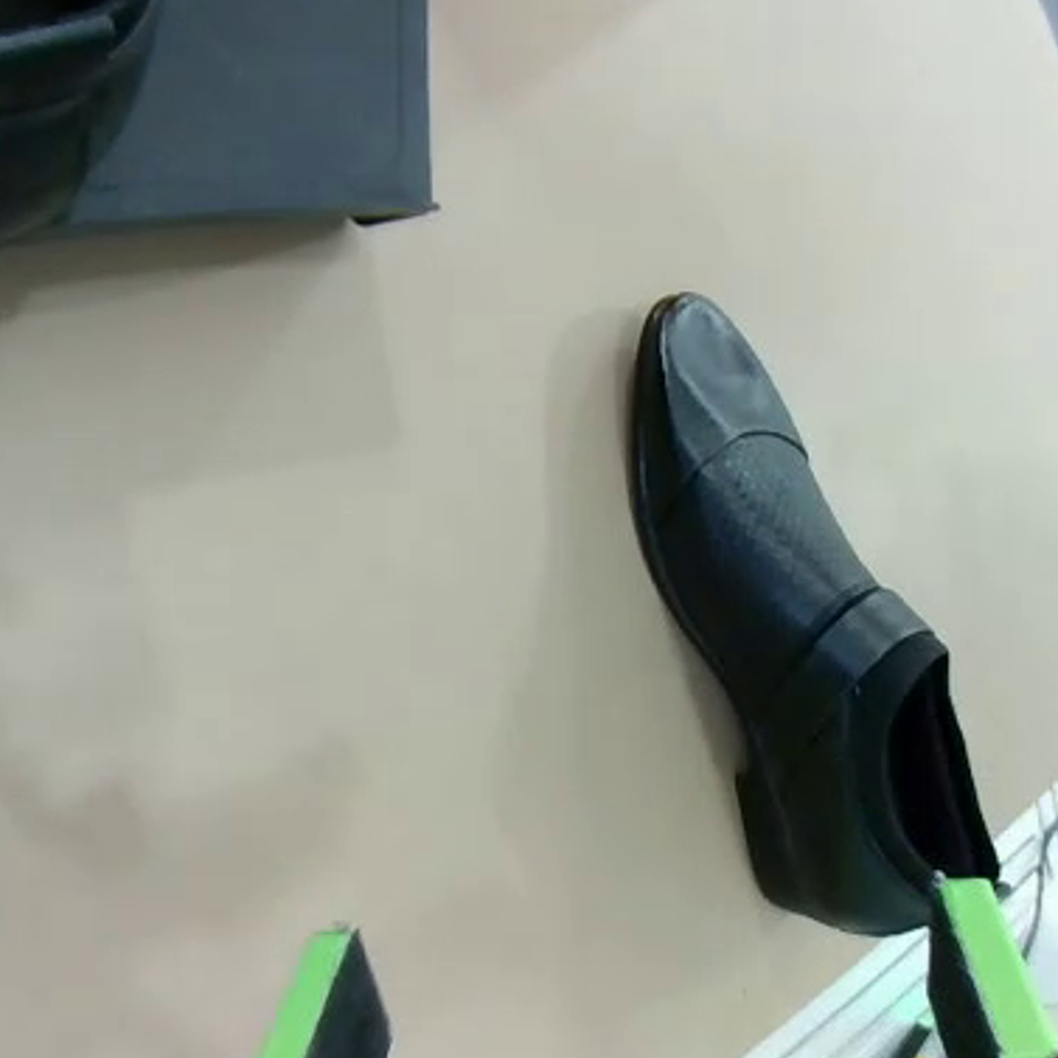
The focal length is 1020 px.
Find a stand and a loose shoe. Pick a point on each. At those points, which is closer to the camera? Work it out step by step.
Stand: pixel (273, 124), depth ≈ 24.0 cm
Loose shoe: pixel (804, 632), depth ≈ 37.0 cm
Comparison: 24.0 < 37.0
Answer: stand
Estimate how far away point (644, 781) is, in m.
0.400
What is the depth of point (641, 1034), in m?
0.394
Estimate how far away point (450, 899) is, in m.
0.343
